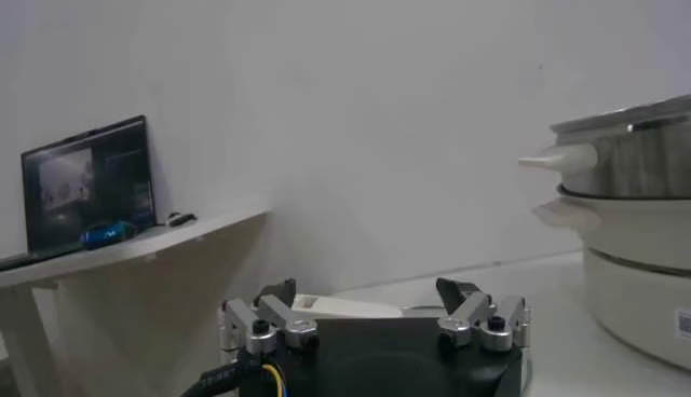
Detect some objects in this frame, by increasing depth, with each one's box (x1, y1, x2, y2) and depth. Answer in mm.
white electric steamer pot: [519, 96, 691, 369], 292 mm
white plastic object: [518, 143, 598, 174], 325 mm
white plastic object: [533, 198, 602, 233], 354 mm
white plastic object: [292, 295, 403, 318], 427 mm
black laptop: [0, 115, 155, 271], 840 mm

